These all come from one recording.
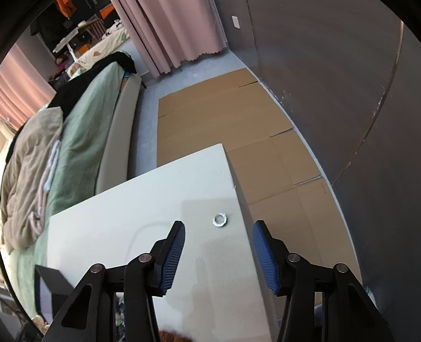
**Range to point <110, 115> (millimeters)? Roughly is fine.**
711 mm

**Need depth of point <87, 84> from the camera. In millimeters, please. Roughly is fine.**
745 mm

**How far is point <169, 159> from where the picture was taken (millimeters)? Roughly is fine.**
833 mm

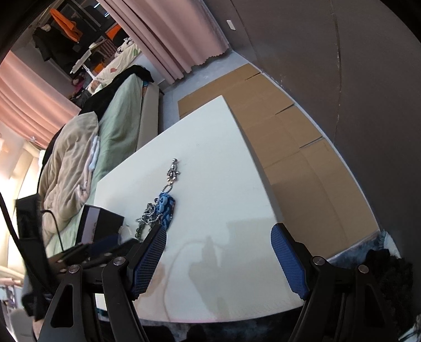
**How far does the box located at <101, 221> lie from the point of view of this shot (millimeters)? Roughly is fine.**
262 mm

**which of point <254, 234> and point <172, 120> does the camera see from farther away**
Point <172, 120>

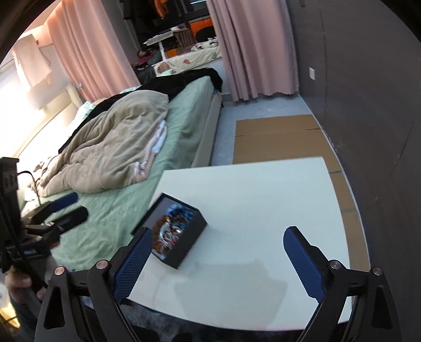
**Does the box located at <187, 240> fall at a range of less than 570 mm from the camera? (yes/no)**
Yes

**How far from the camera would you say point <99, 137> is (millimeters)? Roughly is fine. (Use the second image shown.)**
682 mm

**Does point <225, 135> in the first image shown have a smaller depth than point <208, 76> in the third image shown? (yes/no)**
Yes

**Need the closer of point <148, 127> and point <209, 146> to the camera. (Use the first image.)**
Point <209, 146>

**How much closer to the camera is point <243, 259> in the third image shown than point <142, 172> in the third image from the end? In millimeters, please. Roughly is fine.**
587 mm

